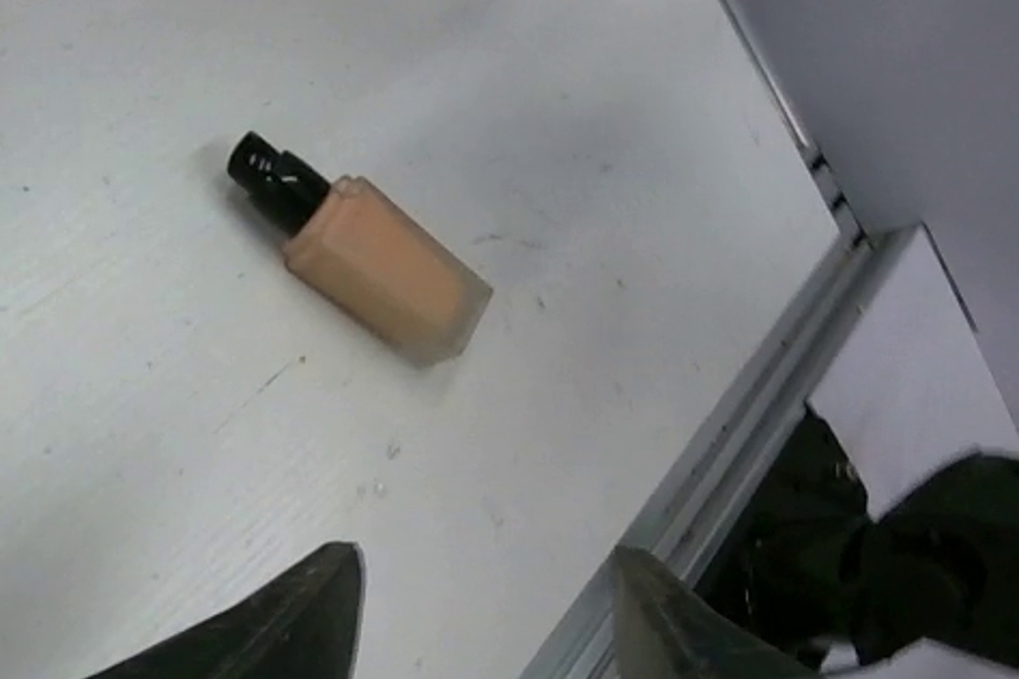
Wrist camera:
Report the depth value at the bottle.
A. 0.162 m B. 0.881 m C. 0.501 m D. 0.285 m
D. 0.285 m
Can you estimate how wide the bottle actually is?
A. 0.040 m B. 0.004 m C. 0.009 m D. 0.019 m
A. 0.040 m
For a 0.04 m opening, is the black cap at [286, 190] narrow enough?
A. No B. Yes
B. Yes
